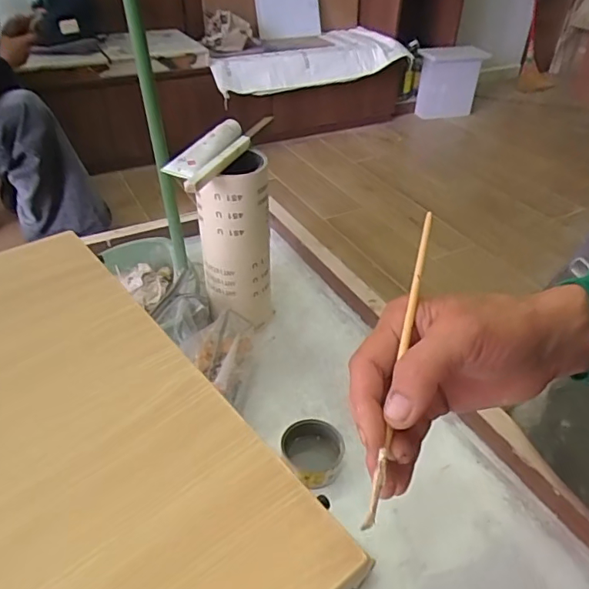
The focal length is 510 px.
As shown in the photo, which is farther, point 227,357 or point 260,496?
point 227,357

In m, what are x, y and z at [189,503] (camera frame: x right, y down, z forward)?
(-0.058, 0.115, 0.280)

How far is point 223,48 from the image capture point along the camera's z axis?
217.4 cm

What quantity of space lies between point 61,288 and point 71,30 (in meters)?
1.759

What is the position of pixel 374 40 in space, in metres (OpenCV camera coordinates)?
(0.383, -1.215, 2.428)

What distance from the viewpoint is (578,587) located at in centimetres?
58.5

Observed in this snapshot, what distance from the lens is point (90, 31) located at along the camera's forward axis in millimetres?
1900

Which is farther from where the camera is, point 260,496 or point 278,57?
point 278,57

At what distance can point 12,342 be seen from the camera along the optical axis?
1.253 ft

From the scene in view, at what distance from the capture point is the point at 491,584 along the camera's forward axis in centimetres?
59.3

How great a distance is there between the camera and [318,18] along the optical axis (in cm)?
259.8

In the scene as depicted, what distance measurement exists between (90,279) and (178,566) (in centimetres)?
26.1

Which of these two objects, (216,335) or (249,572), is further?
(216,335)

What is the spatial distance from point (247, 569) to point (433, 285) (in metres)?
1.597

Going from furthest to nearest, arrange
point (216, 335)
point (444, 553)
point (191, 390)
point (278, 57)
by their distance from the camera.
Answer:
point (278, 57) → point (216, 335) → point (444, 553) → point (191, 390)

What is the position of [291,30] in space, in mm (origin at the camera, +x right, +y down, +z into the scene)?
(-15, -1297, 2494)

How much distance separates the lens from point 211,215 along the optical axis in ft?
2.491

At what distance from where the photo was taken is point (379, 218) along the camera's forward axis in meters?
1.961

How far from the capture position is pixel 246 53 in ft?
7.202

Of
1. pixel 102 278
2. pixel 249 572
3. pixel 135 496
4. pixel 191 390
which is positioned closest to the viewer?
pixel 249 572

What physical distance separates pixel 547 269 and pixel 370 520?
1795 mm

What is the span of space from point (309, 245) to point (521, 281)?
1037mm

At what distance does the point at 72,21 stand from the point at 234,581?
201.7 centimetres
